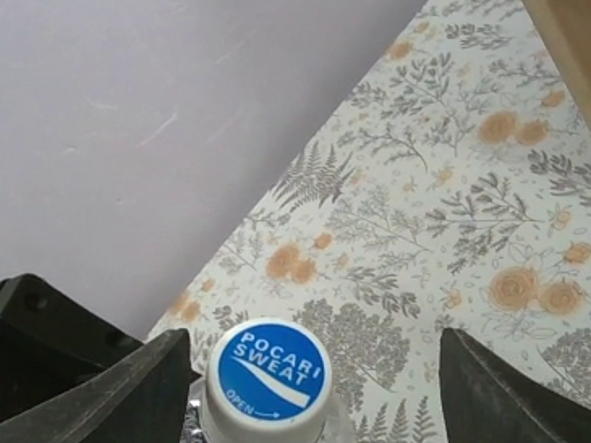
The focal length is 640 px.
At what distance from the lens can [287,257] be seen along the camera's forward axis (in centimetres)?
70.4

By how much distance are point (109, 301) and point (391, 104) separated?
41.5cm

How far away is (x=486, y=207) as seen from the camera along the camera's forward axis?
0.56m

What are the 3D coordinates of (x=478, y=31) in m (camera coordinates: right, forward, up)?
(0.202, 0.708, 0.210)

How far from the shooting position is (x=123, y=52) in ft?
2.30

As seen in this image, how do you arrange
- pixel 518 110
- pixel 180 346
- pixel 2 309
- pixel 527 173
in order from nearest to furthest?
1. pixel 180 346
2. pixel 2 309
3. pixel 527 173
4. pixel 518 110

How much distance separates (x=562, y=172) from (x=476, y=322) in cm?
14.9

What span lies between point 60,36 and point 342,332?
0.41 meters

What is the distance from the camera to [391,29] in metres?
0.85

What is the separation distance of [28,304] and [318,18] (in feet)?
2.12

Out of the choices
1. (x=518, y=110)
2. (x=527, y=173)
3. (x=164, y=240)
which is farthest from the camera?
(x=164, y=240)

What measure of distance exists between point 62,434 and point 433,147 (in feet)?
1.97

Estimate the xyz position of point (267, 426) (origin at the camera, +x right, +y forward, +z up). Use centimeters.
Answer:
(-0.6, 13.5, -4.4)

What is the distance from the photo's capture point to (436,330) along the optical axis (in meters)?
0.52

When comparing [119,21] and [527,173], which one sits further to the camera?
[119,21]

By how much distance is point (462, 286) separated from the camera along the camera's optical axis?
1.732 feet

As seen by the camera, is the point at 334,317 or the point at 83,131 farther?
the point at 83,131

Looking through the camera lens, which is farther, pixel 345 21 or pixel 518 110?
pixel 345 21

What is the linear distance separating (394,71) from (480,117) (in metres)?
0.17

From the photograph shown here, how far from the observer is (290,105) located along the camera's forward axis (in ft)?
2.68

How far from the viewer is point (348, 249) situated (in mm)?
645

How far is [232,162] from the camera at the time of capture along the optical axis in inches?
31.74

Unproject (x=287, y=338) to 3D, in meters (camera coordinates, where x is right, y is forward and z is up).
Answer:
(-0.002, 0.148, -0.028)
